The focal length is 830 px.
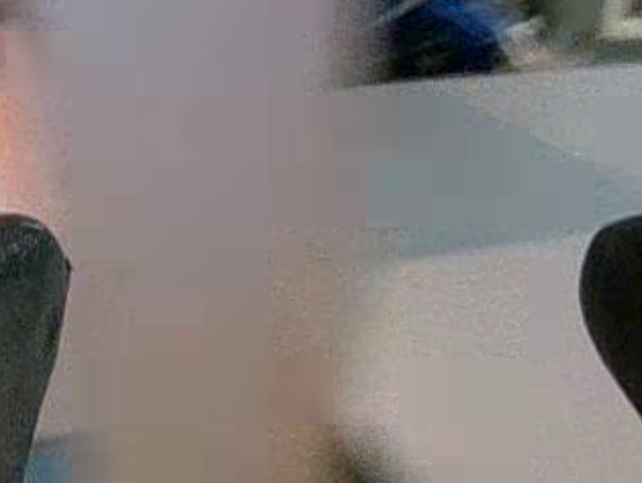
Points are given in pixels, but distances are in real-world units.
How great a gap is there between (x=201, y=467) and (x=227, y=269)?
3.02 inches

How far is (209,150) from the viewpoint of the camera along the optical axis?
0.802 feet

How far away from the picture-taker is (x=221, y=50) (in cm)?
23.3

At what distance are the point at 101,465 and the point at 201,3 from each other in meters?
0.156

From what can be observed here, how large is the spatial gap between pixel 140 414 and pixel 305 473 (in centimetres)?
7.0

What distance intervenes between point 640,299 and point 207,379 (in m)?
0.201

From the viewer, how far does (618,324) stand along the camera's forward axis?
0.330 feet

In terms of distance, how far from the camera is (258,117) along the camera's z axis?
0.806ft

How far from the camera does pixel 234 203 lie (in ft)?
0.835

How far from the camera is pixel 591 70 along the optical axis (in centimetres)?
89.5

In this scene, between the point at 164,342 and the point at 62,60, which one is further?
the point at 164,342

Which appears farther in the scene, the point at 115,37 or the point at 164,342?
the point at 164,342

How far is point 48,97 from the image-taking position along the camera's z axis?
0.223 metres

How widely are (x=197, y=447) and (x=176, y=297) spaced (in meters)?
0.059

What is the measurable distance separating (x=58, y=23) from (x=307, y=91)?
75mm

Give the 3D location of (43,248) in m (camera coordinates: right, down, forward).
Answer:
(-0.033, 0.001, 0.096)

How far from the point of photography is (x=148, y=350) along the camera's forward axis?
26.5 cm

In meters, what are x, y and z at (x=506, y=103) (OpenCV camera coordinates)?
(0.184, -0.139, 0.834)

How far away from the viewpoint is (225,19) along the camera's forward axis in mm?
230

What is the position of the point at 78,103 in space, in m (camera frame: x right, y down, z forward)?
(-0.068, -0.039, 0.226)
